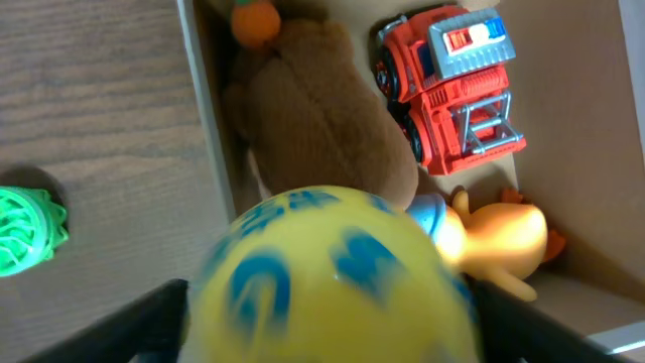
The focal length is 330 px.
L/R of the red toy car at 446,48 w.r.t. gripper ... right
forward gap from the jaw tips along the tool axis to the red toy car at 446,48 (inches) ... 4
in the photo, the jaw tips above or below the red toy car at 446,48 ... below
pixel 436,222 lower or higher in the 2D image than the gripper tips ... higher
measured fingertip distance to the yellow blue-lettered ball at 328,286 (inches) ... 1
